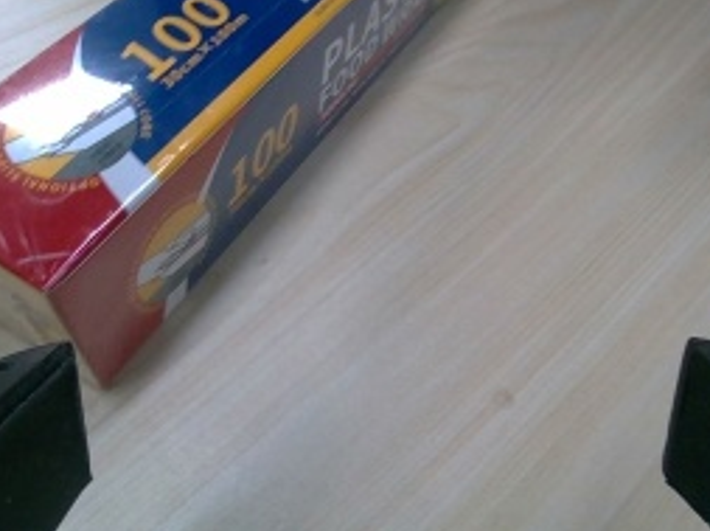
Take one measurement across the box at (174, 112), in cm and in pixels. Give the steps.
Actual span ≈ 6.9 cm
Endpoints: (80, 29), (267, 195)
Span in the image = √((267 − 80)² + (195 − 29)²) = 250 px
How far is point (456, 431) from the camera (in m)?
0.175
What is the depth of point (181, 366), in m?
0.174
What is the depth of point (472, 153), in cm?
22.6
